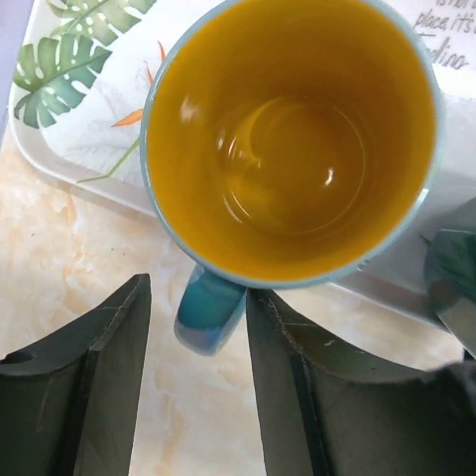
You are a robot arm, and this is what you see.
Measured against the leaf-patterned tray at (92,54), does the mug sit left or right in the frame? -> Right
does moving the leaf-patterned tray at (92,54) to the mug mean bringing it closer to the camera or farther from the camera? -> Closer
